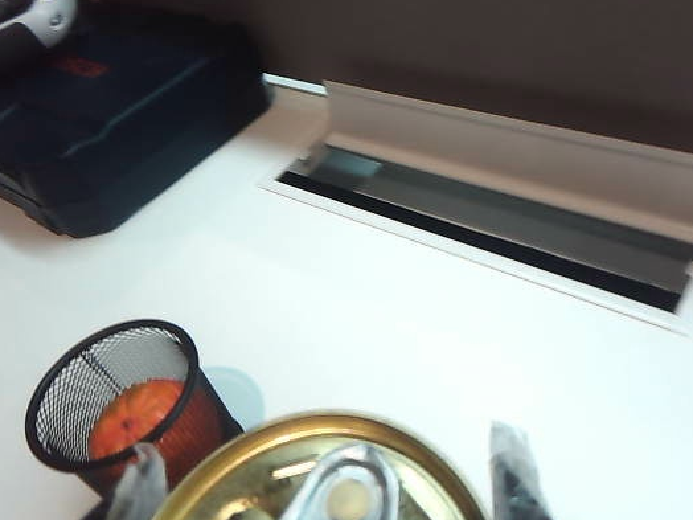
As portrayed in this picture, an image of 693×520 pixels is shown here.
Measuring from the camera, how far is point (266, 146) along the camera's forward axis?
637 millimetres

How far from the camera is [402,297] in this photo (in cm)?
45.2

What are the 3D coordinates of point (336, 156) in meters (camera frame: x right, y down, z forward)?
(-0.010, -0.103, 0.598)

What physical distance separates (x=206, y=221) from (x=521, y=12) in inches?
12.92

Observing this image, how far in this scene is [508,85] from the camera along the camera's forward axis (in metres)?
0.499

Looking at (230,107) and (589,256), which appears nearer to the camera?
(589,256)

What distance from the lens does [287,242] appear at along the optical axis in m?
0.523

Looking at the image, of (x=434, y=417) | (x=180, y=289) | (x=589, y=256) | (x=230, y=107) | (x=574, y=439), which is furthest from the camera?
(x=230, y=107)

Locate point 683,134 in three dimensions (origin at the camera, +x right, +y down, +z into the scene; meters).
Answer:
(0.251, -0.094, 0.435)

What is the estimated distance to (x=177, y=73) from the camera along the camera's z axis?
59.4cm

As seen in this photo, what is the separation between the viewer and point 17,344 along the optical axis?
1.675 feet

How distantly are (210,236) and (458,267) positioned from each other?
0.231 metres

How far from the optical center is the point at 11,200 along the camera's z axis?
637 mm

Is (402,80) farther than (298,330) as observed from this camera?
Yes

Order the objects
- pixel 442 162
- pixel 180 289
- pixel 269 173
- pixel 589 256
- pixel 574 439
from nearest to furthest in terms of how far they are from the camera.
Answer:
pixel 574 439, pixel 589 256, pixel 180 289, pixel 442 162, pixel 269 173

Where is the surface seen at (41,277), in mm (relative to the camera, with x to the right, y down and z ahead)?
(-275, 15, 566)

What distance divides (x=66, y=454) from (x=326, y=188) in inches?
12.35

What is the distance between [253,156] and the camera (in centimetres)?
63.0

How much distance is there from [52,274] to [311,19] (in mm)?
341

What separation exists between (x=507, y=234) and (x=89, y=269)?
1.213ft

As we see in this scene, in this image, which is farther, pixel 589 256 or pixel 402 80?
pixel 402 80

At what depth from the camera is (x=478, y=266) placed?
1.495 ft

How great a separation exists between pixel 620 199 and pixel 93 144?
17.59 inches
